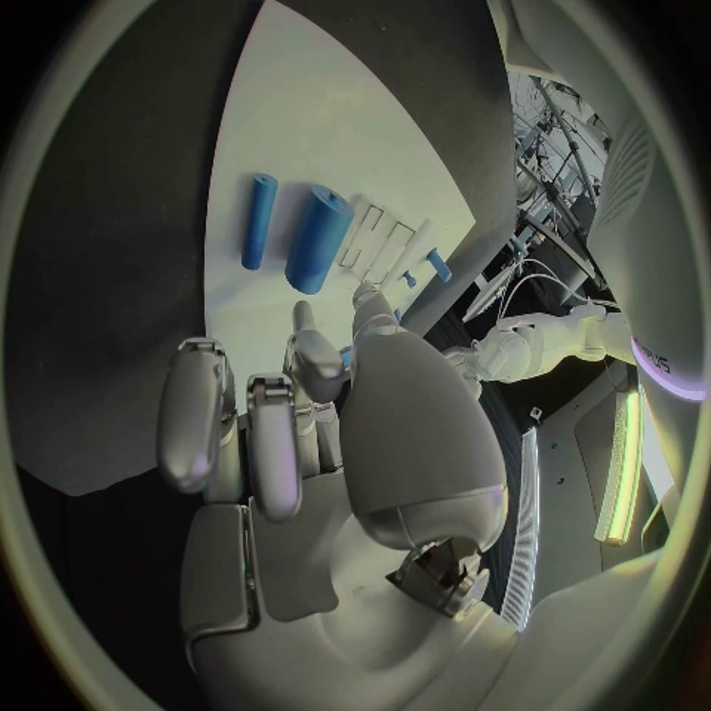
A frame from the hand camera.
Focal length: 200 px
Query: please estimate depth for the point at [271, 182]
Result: 8.9 centimetres
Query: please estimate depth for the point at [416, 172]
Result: 15.0 centimetres
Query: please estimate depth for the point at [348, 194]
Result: 13.6 centimetres
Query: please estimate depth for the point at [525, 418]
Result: 218.6 centimetres
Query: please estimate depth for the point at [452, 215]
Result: 23.6 centimetres
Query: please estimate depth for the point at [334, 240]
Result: 12.0 centimetres
